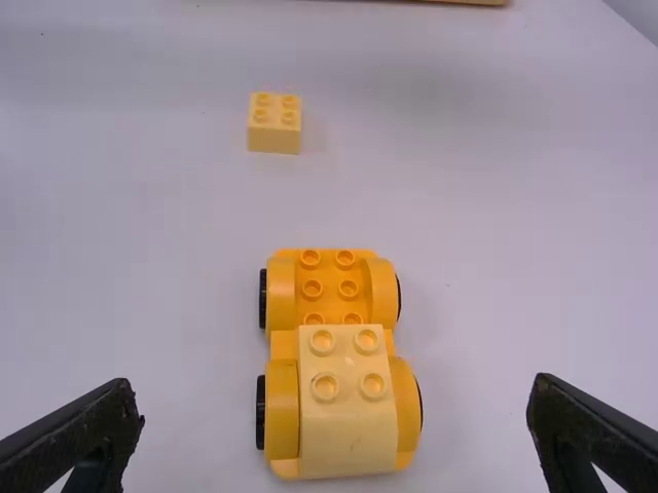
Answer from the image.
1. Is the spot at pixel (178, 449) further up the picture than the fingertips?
no
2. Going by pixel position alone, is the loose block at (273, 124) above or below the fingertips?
above
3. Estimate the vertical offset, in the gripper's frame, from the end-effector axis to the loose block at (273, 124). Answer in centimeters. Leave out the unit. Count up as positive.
3.6
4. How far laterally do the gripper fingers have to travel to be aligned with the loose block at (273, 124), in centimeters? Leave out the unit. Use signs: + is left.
3.5
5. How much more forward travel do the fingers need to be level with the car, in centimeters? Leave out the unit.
8.4
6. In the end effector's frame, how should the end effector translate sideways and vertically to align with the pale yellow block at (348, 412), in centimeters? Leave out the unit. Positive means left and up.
[-0.5, -3.3]
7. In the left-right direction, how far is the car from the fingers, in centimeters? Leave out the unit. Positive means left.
0.1
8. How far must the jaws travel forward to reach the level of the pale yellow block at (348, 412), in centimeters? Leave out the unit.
2.6
